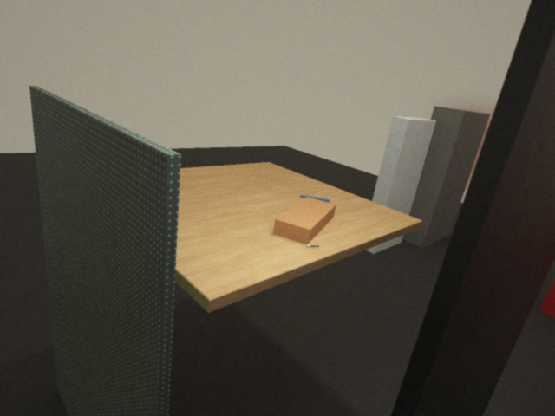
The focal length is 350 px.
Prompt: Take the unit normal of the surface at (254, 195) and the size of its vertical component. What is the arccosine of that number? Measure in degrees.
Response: 0

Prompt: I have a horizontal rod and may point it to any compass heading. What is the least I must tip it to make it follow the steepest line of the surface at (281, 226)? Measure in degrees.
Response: 89

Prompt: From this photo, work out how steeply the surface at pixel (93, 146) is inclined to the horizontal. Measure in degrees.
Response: 90

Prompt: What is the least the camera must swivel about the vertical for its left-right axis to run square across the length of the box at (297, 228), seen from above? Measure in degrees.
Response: 21

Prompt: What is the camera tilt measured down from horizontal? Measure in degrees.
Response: 20

